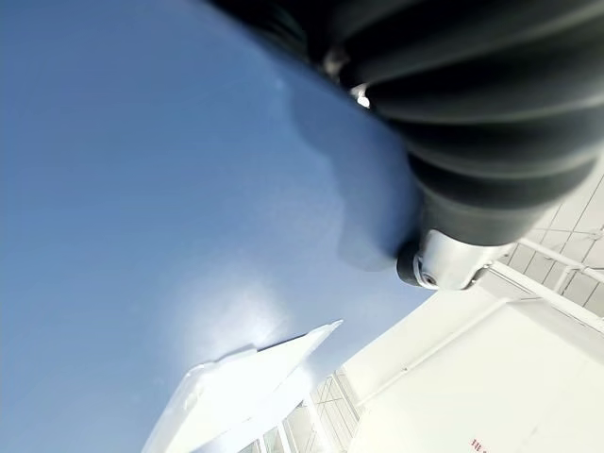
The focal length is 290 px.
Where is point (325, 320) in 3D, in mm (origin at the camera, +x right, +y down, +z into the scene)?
(8, 37, 142)

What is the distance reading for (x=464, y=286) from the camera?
0.10 metres

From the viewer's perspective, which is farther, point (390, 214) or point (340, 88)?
point (390, 214)

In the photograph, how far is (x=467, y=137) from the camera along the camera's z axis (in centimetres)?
6.4

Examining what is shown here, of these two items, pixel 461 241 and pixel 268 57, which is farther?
pixel 461 241

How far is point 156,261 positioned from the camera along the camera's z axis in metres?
0.07

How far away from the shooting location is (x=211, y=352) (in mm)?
114

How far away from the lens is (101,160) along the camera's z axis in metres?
0.05

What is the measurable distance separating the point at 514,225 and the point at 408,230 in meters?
0.04

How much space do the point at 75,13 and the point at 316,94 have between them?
0.04 m

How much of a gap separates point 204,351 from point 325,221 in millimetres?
67

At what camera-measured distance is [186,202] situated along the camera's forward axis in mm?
66

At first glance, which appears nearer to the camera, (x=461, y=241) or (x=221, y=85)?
(x=221, y=85)

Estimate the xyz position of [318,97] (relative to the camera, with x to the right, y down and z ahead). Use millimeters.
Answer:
(2, -31, 63)

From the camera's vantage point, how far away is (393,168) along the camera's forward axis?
3.32 inches

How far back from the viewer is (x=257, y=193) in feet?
0.24

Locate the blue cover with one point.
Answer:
[142,208]

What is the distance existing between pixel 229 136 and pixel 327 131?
0.074ft
